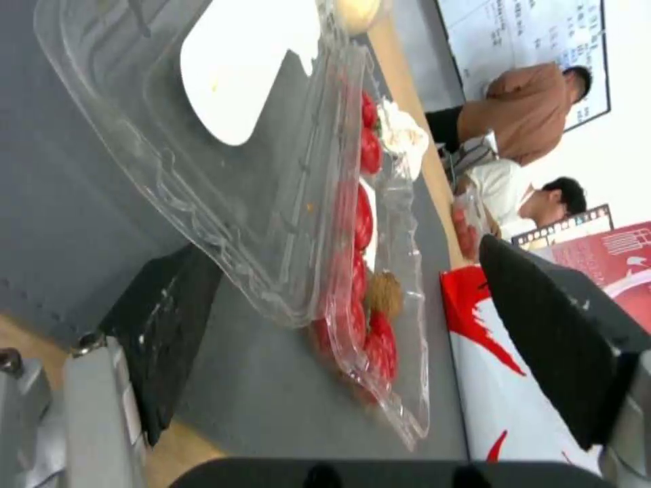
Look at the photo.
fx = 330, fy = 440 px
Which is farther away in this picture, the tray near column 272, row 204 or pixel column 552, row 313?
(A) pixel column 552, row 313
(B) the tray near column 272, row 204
B
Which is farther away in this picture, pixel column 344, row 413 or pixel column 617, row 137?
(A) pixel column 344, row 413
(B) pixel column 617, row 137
B
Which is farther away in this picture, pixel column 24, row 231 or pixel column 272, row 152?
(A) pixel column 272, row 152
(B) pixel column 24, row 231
A
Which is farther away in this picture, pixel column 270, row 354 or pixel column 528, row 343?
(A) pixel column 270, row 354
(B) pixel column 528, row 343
A
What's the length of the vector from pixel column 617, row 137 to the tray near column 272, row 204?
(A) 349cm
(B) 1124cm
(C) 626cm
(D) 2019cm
A
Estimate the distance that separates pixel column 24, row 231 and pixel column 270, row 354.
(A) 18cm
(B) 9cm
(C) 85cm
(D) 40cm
B
